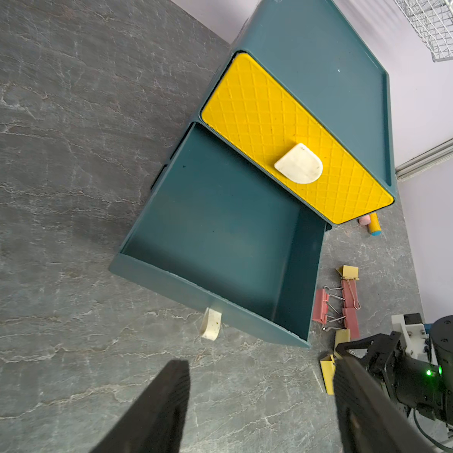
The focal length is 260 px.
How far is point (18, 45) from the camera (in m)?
0.292
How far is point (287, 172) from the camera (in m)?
0.229
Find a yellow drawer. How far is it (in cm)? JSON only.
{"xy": [253, 112], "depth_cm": 20.1}
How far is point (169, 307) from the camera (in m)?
0.307
